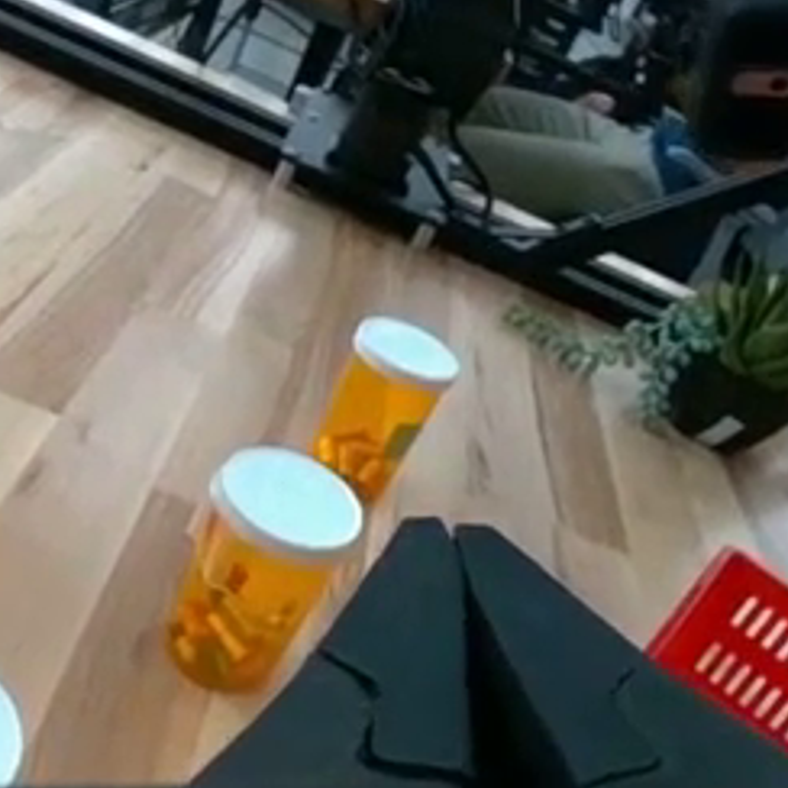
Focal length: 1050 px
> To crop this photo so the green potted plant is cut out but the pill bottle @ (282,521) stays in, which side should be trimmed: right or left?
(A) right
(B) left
A
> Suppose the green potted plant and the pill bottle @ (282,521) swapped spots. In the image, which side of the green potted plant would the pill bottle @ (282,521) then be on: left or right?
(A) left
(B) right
B
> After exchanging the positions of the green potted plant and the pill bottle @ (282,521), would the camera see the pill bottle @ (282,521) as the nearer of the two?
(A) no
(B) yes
A
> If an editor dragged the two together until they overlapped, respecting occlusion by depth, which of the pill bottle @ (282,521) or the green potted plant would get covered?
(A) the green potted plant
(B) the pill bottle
A
